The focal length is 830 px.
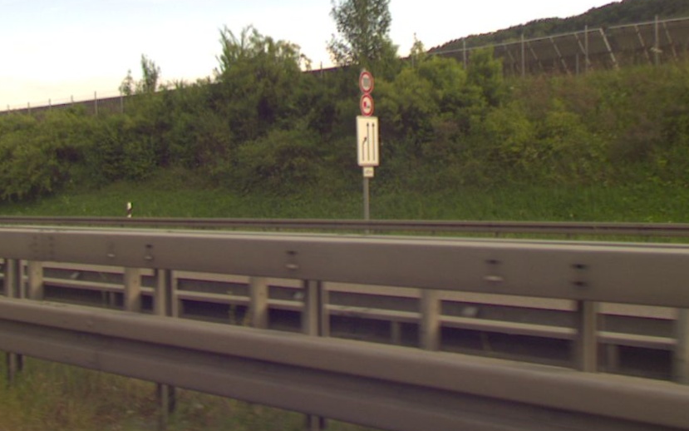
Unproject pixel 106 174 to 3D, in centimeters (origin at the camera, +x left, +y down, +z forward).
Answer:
(1195, -199, 4069)

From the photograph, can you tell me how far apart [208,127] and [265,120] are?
3.57 metres

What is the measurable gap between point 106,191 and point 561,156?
74.6ft

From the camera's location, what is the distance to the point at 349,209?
31504mm

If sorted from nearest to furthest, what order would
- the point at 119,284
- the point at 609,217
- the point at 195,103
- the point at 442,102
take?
the point at 119,284
the point at 609,217
the point at 442,102
the point at 195,103

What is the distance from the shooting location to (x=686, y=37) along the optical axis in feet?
107

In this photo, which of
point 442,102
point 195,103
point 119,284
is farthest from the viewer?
point 195,103

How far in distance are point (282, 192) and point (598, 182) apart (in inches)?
501

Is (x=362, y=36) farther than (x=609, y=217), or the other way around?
(x=362, y=36)

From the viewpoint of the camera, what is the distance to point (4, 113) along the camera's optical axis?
184 ft

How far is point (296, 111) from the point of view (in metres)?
36.1

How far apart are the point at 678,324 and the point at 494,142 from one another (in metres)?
26.2

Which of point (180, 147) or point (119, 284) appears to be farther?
point (180, 147)

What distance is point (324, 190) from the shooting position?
33084 millimetres

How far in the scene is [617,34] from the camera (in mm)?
33564

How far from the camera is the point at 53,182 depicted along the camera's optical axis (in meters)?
41.7

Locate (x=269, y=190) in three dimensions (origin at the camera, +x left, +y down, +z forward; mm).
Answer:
(3186, -1025, 34671)

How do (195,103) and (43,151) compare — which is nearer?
(195,103)

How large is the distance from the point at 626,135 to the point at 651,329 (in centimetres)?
2284

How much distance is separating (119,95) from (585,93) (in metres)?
28.2

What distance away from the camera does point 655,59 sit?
33.3m

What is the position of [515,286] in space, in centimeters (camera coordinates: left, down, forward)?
(-63, 25, 316)

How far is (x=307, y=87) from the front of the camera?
119 ft
